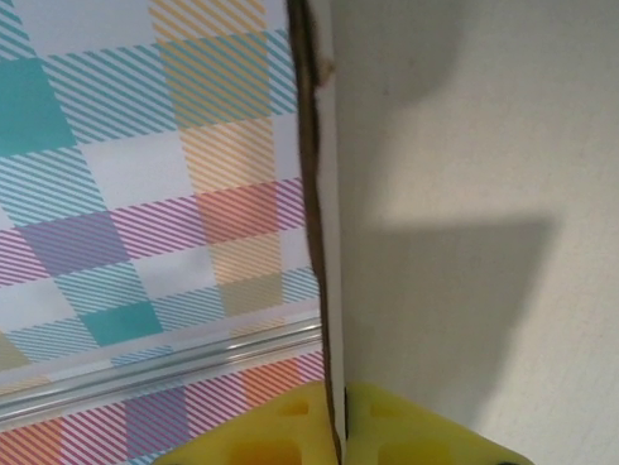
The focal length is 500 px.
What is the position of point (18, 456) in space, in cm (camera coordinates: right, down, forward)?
(-40.2, 31.1, 70.5)

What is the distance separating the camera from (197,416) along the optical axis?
741 millimetres

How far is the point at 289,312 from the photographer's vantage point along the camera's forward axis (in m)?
0.765

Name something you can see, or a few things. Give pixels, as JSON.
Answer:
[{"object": "paper box", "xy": [502, 172]}]

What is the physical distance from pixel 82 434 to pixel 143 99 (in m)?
0.531

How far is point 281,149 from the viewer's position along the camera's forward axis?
507 mm

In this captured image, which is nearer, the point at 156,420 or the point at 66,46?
the point at 66,46

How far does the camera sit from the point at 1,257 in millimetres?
527

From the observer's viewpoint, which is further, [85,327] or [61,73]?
[85,327]

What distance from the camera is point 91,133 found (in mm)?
442

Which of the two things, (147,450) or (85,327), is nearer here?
(85,327)

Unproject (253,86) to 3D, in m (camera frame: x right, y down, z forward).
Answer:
(-0.050, -0.130, 0.443)

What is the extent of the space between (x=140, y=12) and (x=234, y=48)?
76mm

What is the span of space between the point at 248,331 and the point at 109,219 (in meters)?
0.325

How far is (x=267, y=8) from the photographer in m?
0.391

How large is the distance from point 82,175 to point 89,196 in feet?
0.096

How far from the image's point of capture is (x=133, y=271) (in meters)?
0.598

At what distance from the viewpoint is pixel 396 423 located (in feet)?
0.245
